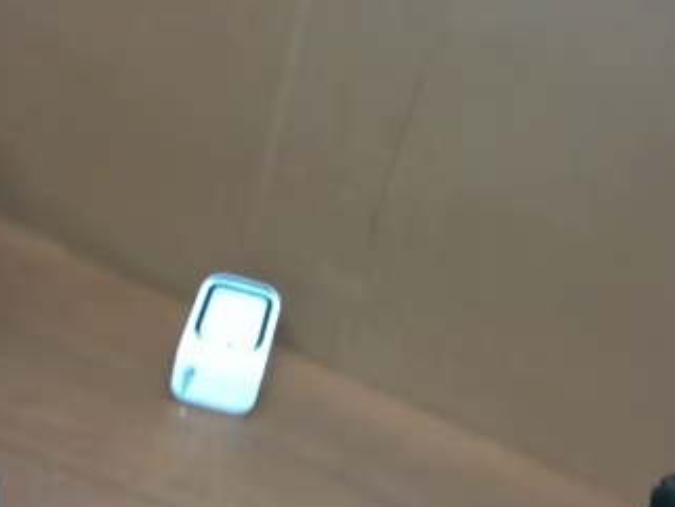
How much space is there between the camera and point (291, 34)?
705 millimetres

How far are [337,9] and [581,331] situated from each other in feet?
1.328

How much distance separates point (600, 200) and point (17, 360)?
59.8 cm

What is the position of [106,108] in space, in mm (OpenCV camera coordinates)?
(-282, -177, 824)

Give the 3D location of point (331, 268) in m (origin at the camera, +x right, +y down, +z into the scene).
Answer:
(-0.008, 0.017, 0.777)

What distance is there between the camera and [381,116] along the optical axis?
2.289 ft

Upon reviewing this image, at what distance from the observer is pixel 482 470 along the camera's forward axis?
72.5 cm

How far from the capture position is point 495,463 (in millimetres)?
742

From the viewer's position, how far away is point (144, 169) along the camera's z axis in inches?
32.68

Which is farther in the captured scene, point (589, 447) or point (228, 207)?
point (228, 207)

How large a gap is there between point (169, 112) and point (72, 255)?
0.836 feet

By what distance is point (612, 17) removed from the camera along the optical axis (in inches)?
23.33

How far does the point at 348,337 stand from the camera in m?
0.797

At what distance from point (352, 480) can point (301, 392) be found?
0.442 feet

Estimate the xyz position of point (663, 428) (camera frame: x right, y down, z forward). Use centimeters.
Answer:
(32.9, 17.6, 69.2)

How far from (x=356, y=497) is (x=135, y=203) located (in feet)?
1.481

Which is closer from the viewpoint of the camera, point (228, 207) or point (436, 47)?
point (436, 47)

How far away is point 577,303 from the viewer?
68.5cm

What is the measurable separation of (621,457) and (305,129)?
0.480 meters

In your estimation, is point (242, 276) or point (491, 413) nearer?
point (491, 413)

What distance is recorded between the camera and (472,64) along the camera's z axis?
64.8 centimetres

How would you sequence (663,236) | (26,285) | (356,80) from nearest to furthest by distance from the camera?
(663,236), (356,80), (26,285)

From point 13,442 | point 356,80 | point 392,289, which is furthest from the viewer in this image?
point 392,289
